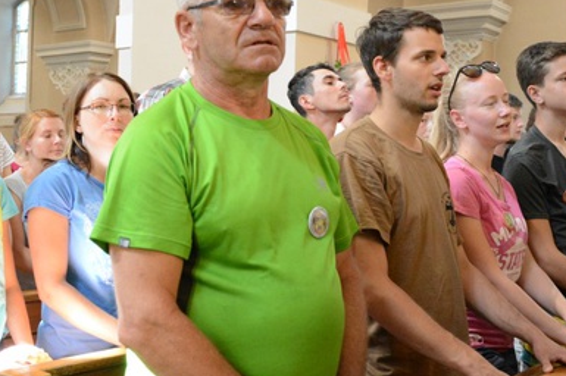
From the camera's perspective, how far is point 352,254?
5.39ft

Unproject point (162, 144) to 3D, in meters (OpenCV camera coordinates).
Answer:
(-0.19, -0.07, 1.34)

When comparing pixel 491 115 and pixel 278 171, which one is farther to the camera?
pixel 491 115

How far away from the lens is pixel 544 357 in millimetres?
2187

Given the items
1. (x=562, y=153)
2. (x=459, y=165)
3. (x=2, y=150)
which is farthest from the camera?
(x=2, y=150)

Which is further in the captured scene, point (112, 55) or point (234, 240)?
point (112, 55)

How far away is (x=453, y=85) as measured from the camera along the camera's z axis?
2721 mm

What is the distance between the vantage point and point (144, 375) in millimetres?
1443

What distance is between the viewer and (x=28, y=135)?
389 cm

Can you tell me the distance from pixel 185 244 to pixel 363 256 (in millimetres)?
634

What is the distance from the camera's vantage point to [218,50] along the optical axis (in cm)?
142

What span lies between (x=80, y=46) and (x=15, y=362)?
10591 millimetres

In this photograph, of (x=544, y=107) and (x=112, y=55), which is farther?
(x=112, y=55)

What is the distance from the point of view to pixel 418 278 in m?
1.98

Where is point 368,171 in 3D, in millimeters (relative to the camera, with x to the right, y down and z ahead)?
(184, -37, 1906)

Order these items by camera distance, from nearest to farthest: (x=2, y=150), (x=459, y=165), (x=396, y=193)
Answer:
(x=396, y=193), (x=459, y=165), (x=2, y=150)

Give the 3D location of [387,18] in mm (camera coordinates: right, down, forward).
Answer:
(253, -416, 2136)

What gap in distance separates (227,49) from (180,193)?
0.86 ft

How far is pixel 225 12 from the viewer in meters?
1.41

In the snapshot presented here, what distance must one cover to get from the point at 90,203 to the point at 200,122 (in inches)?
36.7

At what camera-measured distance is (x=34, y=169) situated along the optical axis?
385 cm

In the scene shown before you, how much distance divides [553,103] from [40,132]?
7.01ft

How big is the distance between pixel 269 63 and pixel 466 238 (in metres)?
1.12
